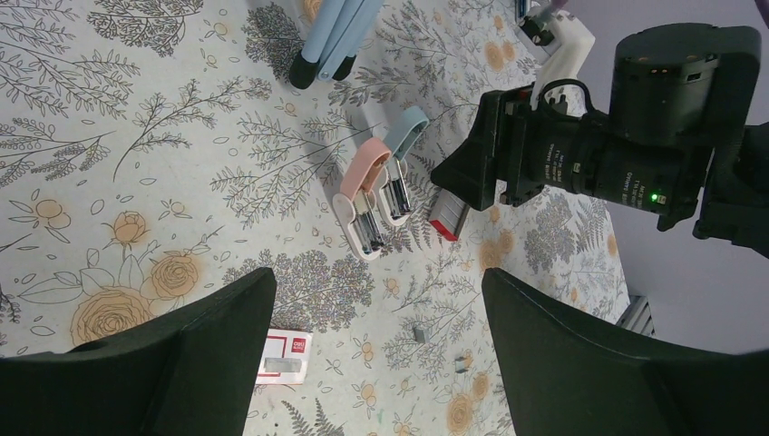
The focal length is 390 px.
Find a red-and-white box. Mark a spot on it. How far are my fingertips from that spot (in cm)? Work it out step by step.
Where the fingertips would meet: at (380, 271), depth: about 14.9 cm
Red-and-white box: at (287, 344), depth: about 27.4 cm
Ahead = object depth - fingertip depth = 27.4 - 14.9 = 12.5 cm
Right of the fingertips: about -6.8 cm
Down from the fingertips: about 6.7 cm
Distance = sqrt(ahead^2 + right^2 + down^2) = sqrt(12.5^2 + (-6.8)^2 + 6.7^2) = 15.7 cm
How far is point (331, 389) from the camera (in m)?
0.31
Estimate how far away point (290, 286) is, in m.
0.30
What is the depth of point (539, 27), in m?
0.29
